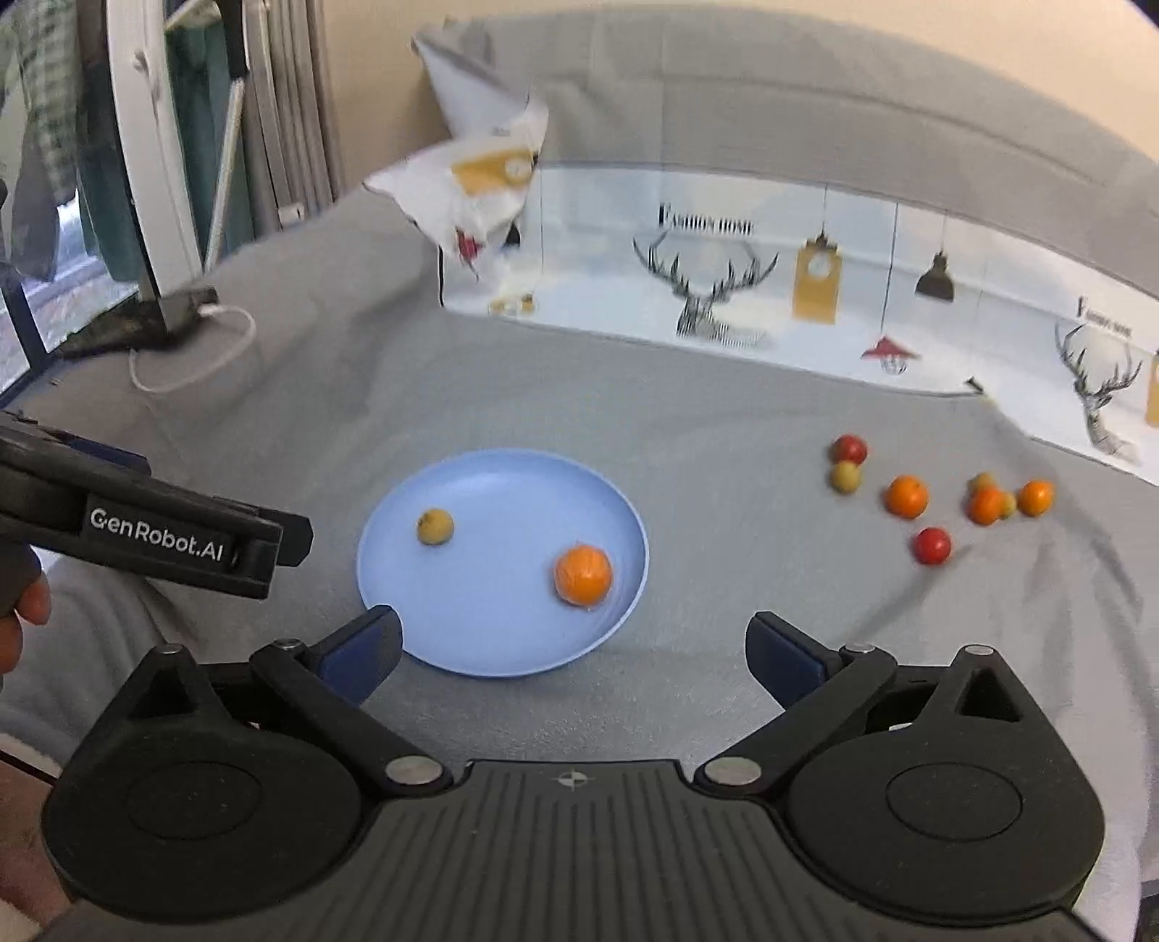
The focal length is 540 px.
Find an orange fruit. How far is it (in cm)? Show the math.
Pixel: (585, 567)
Edges: (583, 544), (583, 606)
Span in the image = 606 − 544 = 62 px
Physical span ≈ 3.9 cm
Depth = focal length × physical span / span in the image = 540 × 3.9 / 62 = 34.0 cm
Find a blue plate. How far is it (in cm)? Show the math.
Pixel: (477, 603)
Edges: (357, 563), (647, 563)
Span in the image = 647 − 357 = 290 px
Physical span ≈ 19.3 cm
Depth = focal length × physical span / span in the image = 540 × 19.3 / 290 = 35.9 cm
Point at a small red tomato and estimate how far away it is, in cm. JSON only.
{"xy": [931, 544], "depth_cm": 35.9}
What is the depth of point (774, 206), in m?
0.581
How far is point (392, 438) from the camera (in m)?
0.472
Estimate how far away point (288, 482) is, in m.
0.409
